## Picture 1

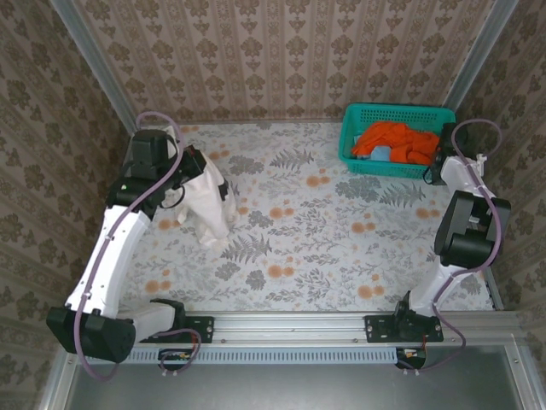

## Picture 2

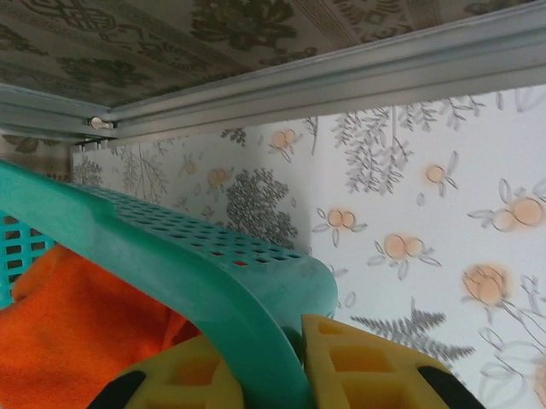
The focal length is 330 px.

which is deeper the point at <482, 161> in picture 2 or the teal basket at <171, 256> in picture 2 The point at <482, 161> in picture 2.
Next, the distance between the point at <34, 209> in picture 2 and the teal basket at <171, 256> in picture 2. 5.1 cm.
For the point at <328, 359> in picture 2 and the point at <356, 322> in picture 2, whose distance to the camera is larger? The point at <356, 322> in picture 2.
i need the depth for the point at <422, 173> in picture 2 17.0 cm.
